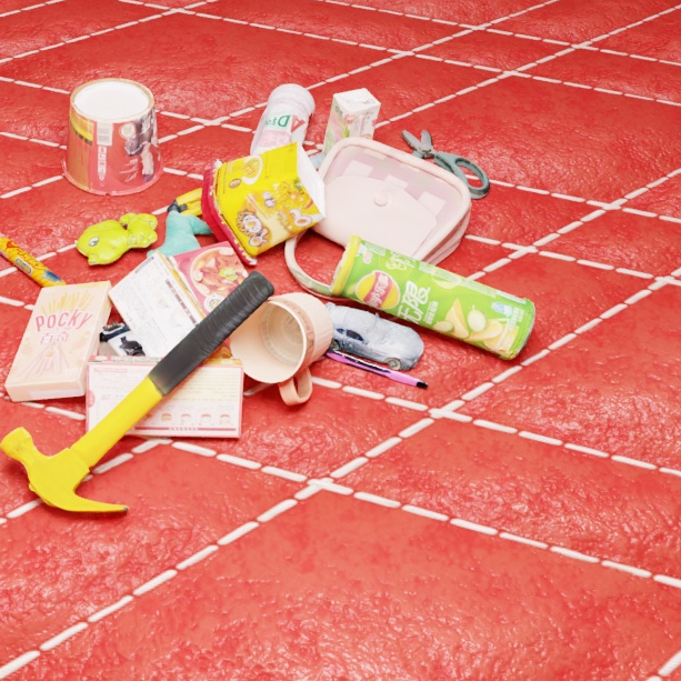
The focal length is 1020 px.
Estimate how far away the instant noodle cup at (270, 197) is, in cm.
121.9
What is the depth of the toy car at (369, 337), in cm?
113.4
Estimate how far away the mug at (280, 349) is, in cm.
106.7
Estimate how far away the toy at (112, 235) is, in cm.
124.1
